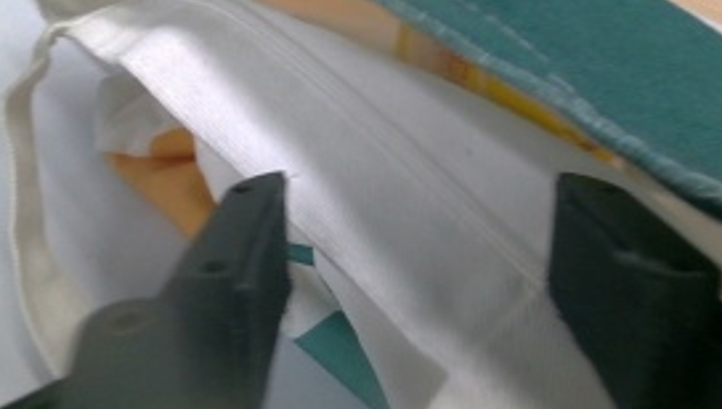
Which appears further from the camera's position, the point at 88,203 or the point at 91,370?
the point at 88,203

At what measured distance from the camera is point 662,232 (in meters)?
0.080

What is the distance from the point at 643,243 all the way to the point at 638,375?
0.018 m

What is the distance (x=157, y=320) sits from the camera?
6.7 cm

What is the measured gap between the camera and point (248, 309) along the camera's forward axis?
0.238 ft

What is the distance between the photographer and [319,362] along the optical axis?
20.7cm

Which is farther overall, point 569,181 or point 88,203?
point 88,203

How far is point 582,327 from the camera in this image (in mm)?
90

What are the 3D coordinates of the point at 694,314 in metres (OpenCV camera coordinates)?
(0.042, 0.014, 0.073)

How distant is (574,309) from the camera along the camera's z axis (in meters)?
0.092

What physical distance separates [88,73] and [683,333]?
0.307 m

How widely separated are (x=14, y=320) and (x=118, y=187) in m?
0.068

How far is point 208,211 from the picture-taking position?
0.231 m

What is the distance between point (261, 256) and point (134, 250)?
17.6 cm

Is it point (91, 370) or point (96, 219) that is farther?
point (96, 219)

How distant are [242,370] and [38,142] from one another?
245mm

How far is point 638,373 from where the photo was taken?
3.04 inches

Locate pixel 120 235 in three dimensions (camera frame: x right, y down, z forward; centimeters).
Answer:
(-10.0, 1.3, 24.1)

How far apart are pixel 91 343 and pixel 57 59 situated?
295mm

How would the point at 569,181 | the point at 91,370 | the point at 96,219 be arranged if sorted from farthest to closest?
the point at 96,219
the point at 569,181
the point at 91,370

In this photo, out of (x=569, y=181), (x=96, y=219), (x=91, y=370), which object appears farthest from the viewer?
(x=96, y=219)

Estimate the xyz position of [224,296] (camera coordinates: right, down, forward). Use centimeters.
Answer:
(-1.7, 1.1, 7.2)

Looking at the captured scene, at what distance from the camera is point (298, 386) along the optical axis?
0.665 feet
